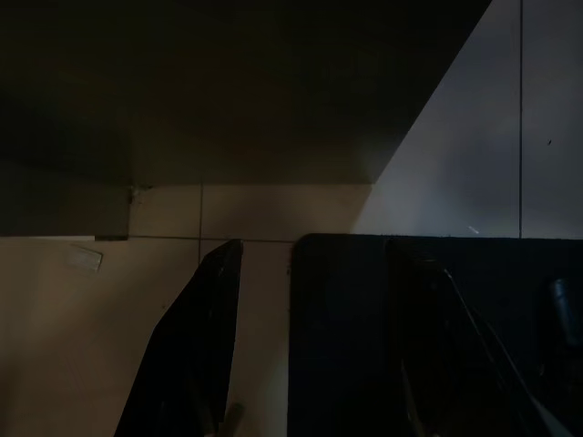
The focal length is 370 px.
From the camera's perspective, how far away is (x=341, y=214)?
2.203 feet

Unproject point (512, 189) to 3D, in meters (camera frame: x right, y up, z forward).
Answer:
(0.389, 0.050, 0.636)

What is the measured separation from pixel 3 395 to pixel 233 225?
692 millimetres

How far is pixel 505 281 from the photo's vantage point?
62.7cm

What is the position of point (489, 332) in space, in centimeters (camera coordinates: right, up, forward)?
(3.9, -2.3, 7.1)

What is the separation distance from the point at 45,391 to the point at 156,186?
1.802 ft

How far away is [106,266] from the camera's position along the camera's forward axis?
0.745 m

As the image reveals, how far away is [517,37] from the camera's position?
64.6 centimetres

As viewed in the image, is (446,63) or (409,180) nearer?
(446,63)

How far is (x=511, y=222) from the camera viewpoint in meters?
0.633

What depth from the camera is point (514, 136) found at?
2.098ft

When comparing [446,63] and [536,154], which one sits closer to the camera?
[446,63]

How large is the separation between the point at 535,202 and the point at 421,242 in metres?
0.208

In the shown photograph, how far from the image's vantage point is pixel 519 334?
61.5 centimetres

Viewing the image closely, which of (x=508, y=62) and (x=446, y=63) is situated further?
(x=508, y=62)

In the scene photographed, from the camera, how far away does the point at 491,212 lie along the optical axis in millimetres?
638

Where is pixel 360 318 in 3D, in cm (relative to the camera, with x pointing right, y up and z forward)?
(12.3, -18.2, 65.8)

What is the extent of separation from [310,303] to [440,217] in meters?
0.283

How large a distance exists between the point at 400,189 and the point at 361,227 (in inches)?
3.85

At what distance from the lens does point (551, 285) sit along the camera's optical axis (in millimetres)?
609

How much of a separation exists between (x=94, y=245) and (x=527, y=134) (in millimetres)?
860
